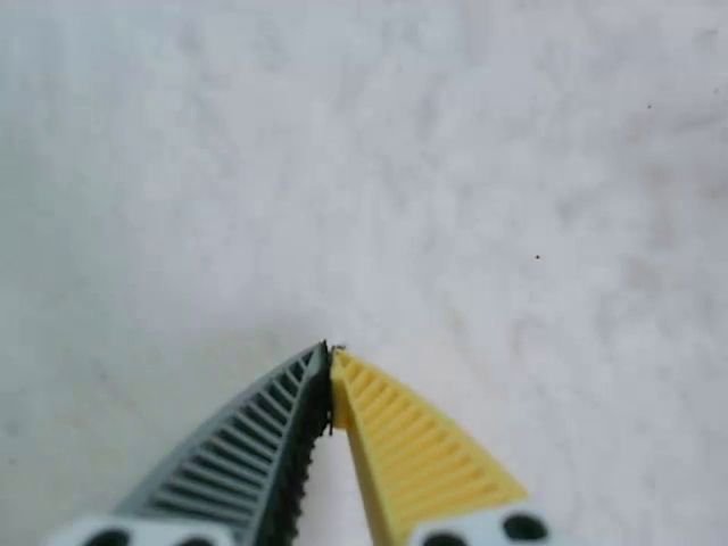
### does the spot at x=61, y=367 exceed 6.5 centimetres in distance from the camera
Yes

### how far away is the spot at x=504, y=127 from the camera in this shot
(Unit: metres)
0.146 metres

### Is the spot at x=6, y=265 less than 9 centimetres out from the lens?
No

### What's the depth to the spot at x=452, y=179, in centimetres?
14.4 centimetres

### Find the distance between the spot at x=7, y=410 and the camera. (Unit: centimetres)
13.6 centimetres

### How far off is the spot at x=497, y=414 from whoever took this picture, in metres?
0.135 metres

